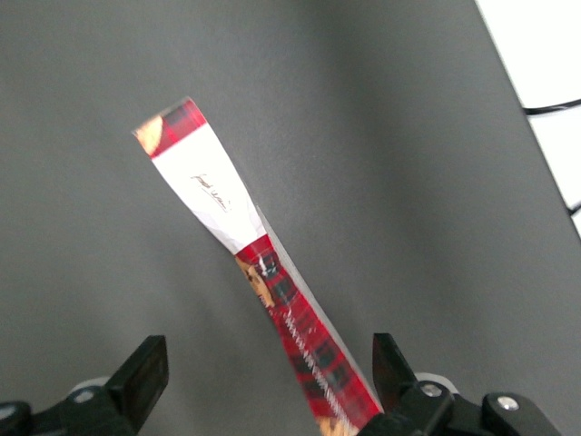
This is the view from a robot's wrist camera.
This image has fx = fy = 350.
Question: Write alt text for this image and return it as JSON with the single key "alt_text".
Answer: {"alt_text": "A slim red plaid and white package on a grey surface, seen from above with black gripper fingers at the bottom edge."}

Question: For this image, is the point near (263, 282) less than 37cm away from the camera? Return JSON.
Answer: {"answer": true}

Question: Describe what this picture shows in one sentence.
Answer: A long, narrow package with red plaid and white printing lies on a plain grey surface, with two black gripper fingers at the bottom of the view.

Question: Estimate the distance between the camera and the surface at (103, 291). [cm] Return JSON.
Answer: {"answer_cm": 28.8}

